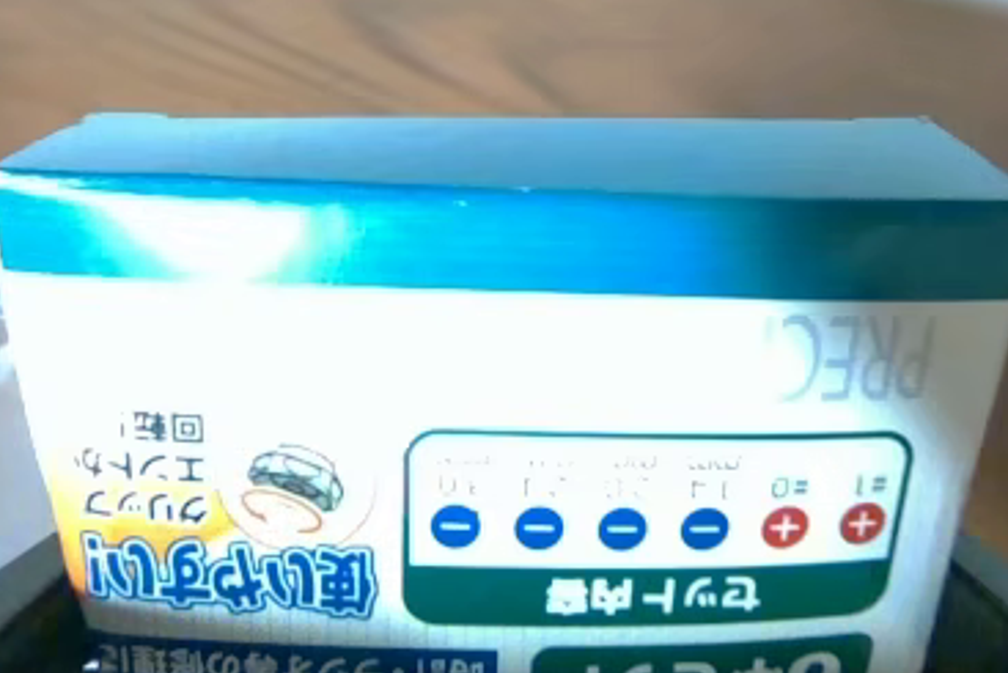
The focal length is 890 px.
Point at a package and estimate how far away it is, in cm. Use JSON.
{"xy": [506, 391], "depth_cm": 6.2}
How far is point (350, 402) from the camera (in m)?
0.063
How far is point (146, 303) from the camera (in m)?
0.061
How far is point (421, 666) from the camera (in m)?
0.070
